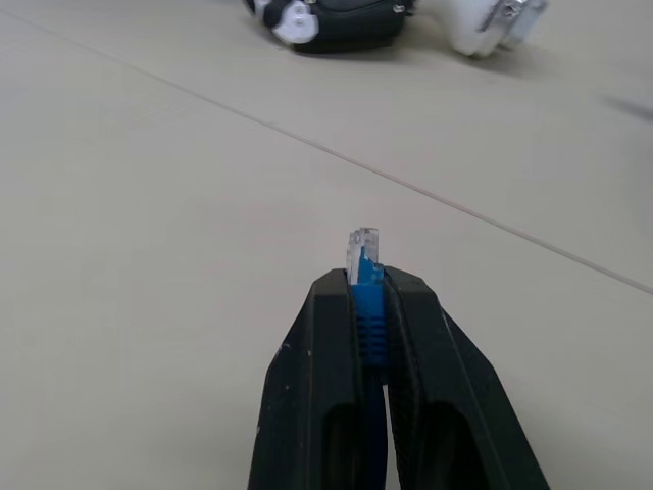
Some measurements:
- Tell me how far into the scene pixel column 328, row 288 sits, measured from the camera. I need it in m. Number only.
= 0.078
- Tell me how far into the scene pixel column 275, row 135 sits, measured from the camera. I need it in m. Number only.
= 0.214
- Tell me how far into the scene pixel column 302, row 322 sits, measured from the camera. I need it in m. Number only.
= 0.072
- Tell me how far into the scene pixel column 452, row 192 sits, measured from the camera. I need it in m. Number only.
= 0.204
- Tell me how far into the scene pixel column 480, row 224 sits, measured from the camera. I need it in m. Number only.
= 0.190
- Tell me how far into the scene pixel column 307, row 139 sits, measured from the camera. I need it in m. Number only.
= 0.218
